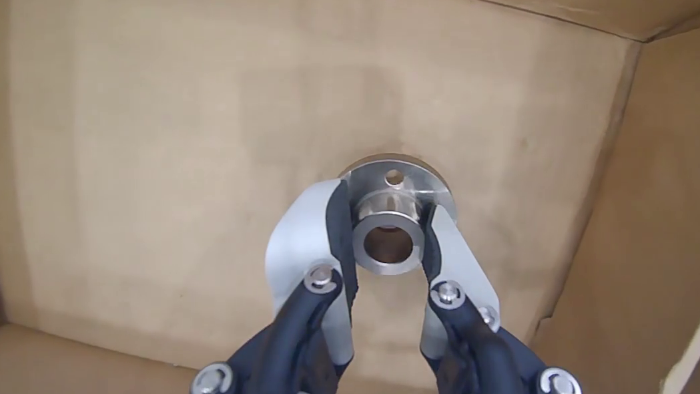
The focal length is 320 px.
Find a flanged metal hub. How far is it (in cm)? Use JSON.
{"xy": [384, 244], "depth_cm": 13.2}
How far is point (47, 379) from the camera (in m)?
0.148
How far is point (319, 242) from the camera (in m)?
0.100
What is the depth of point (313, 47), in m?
0.126
